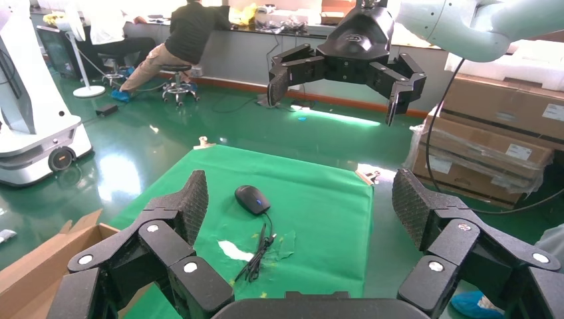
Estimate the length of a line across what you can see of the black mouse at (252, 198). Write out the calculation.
True span ≈ 5.7 cm
Edges: (244, 207), (260, 191)
Span in pixels = √((260 - 244)² + (207 - 191)²) = 23 px
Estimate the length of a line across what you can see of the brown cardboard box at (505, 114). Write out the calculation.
True span ≈ 28.3 cm
Edges: (501, 133), (514, 82)
Span in pixels = √((514 - 501)² + (133 - 82)²) = 53 px
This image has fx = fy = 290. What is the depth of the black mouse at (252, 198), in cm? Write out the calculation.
Depth = focal length · true span / span in pixels = 290 · 5.7 / 23 = 71.9 cm
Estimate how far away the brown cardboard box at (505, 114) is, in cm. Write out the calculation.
Depth = focal length · true span / span in pixels = 290 · 28.3 / 53 = 154.8 cm
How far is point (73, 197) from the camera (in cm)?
187.6
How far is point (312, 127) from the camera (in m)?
2.732
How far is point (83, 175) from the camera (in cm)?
206.9
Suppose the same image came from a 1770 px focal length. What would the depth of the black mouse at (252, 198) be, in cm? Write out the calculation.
Depth = focal length · true span / span in pixels = 1770 · 5.7 / 23 = 438.7 cm
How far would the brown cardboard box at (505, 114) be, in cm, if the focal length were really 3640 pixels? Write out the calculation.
Depth = focal length · true span / span in pixels = 3640 · 28.3 / 53 = 1943.6 cm
